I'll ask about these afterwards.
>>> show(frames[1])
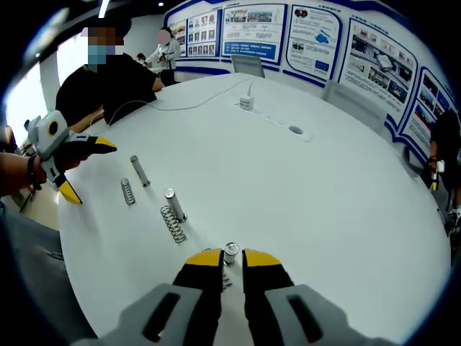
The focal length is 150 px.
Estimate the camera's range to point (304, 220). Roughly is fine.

about 20 cm

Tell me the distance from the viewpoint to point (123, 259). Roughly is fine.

about 14 cm

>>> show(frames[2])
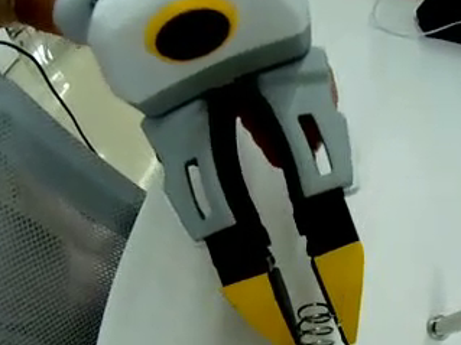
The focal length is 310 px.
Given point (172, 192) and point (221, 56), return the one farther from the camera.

point (172, 192)

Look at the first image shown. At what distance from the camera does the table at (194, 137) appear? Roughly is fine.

about 32 cm

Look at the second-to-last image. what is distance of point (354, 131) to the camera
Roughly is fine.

about 46 cm

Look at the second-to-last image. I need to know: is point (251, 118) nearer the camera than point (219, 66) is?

yes

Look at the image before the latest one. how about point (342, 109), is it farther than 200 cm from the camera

no

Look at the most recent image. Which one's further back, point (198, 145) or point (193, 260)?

point (193, 260)

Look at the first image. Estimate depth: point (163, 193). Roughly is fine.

about 22 cm

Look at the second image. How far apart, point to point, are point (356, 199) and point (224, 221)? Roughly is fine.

about 12 cm

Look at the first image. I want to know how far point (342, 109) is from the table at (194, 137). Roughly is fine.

about 87 cm

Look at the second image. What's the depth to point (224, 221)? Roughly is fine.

about 12 cm

